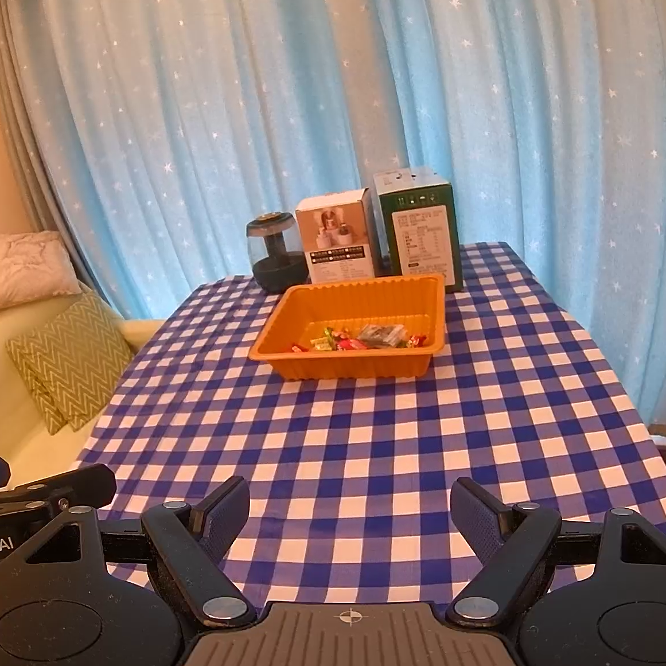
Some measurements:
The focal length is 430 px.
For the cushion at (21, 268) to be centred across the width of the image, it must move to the right.
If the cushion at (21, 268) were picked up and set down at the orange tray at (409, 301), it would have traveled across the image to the right.
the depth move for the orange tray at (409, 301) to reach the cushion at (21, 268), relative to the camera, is farther
